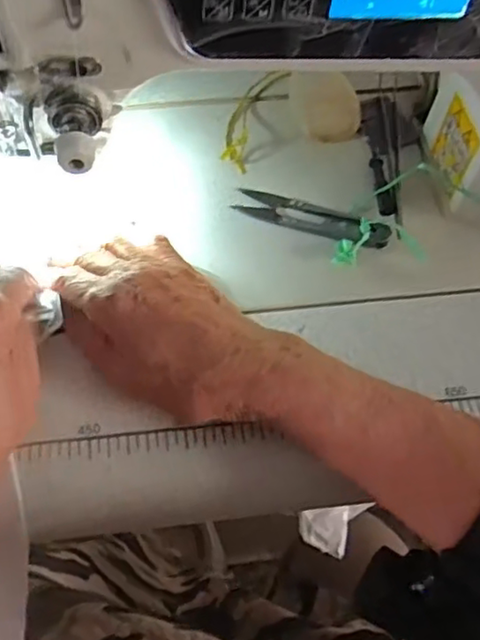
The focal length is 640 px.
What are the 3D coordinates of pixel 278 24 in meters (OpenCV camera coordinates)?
(0.015, -0.118, 0.254)

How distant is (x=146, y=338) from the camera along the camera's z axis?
12.23 inches

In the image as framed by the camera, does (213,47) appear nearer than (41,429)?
Yes

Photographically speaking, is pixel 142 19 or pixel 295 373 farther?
pixel 295 373

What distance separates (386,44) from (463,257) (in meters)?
0.17

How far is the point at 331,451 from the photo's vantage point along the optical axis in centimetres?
30.9

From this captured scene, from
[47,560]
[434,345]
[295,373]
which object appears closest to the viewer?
[295,373]

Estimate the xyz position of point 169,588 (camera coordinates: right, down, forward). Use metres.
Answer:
(-0.069, 0.260, 0.630)

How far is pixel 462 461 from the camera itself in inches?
11.57

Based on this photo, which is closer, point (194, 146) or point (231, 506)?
point (231, 506)

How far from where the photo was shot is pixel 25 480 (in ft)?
1.04

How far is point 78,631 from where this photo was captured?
433mm

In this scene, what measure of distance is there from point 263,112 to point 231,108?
2.3 cm

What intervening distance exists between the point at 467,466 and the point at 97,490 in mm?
177

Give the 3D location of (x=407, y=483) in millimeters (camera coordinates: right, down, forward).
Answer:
(76, 74, 301)

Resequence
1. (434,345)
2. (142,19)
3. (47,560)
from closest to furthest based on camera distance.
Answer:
(142,19) < (434,345) < (47,560)

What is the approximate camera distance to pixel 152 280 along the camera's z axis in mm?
328

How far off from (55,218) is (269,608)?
0.36 meters

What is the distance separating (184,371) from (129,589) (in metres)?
0.34

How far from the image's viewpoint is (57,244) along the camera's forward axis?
1.259 ft

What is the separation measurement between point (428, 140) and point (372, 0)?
187 mm

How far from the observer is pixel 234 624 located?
0.55m

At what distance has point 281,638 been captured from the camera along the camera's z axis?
0.51m
